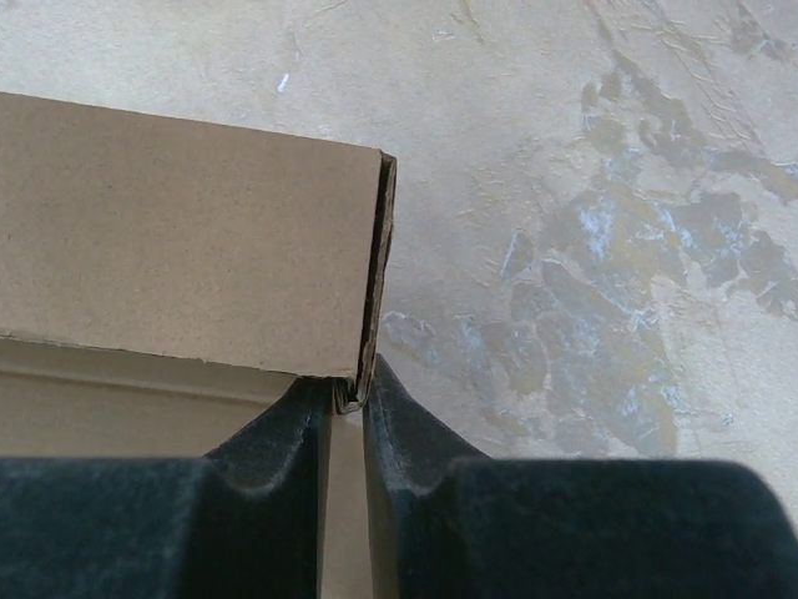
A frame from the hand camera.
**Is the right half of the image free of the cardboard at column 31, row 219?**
Yes.

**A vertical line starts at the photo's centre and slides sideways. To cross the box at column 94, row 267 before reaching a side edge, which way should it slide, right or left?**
Left.

